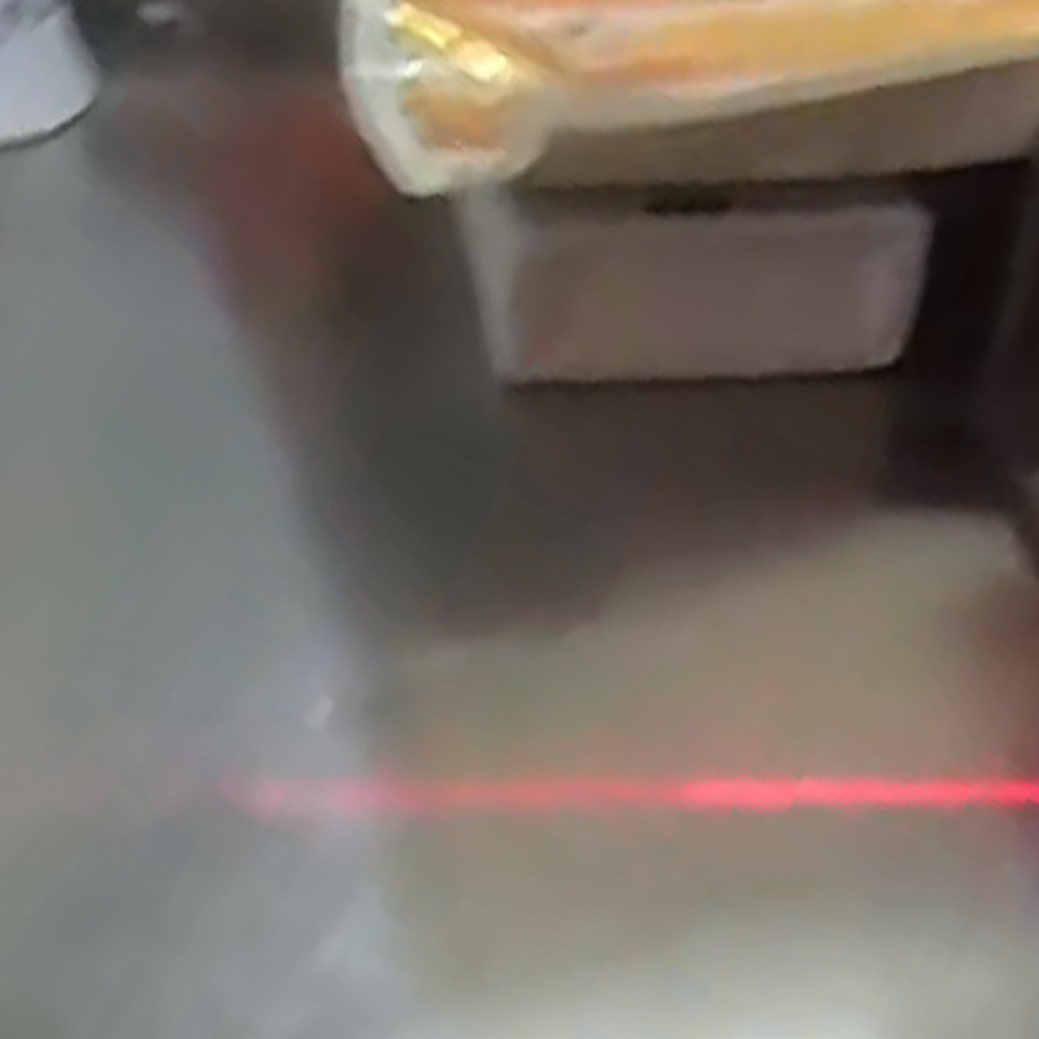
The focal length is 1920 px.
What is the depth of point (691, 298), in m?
0.462
